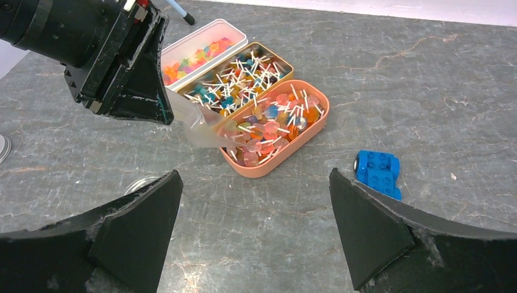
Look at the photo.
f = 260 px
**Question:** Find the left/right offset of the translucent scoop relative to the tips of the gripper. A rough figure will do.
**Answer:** 6cm to the left

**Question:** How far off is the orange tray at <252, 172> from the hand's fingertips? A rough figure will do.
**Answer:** 24cm

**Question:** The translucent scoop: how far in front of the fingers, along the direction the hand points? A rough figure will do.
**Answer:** 15cm

